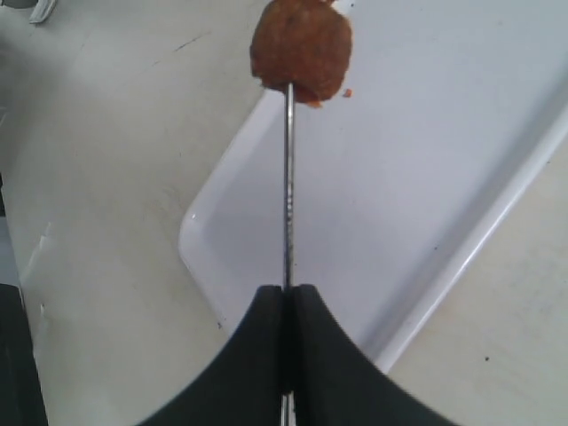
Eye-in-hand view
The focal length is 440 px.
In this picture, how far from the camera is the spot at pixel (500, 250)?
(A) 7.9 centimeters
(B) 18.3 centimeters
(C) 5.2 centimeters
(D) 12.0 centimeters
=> (B)
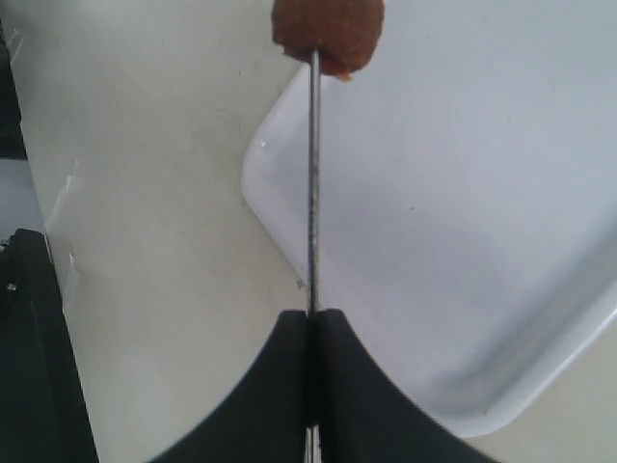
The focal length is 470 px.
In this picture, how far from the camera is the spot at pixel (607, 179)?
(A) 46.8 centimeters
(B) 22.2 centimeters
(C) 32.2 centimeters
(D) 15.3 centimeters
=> (D)
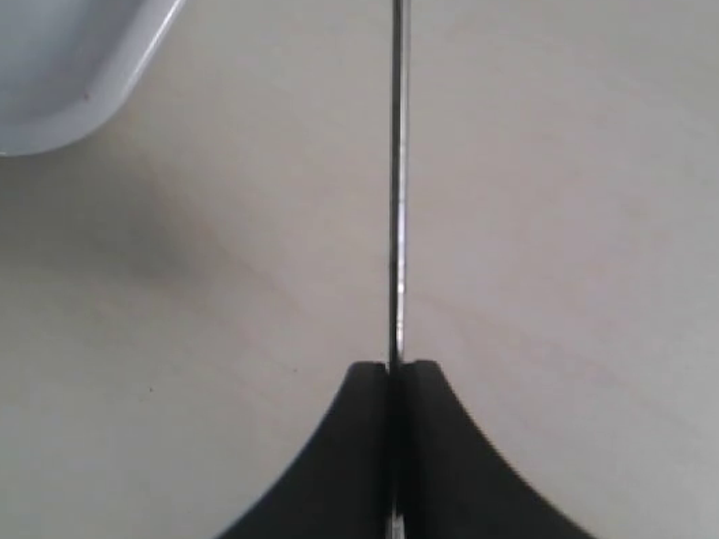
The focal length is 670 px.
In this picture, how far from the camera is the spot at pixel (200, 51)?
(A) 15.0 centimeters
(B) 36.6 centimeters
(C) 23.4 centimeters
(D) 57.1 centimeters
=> (A)
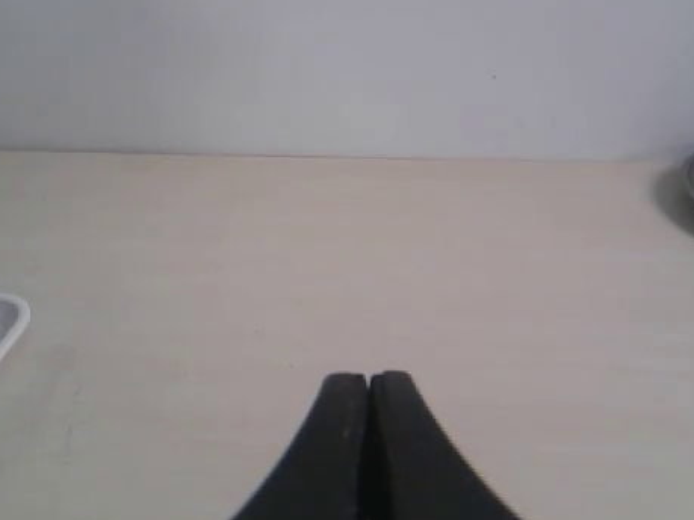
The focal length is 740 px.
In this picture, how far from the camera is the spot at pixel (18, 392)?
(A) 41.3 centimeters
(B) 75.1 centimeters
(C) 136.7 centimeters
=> (A)
